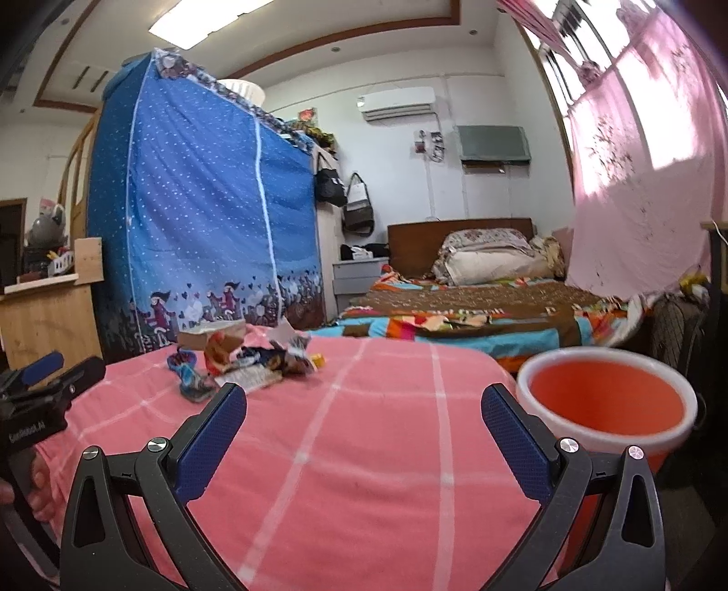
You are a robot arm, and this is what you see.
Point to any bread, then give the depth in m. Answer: Bread not visible
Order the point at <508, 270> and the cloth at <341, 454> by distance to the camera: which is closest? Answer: cloth at <341, 454>
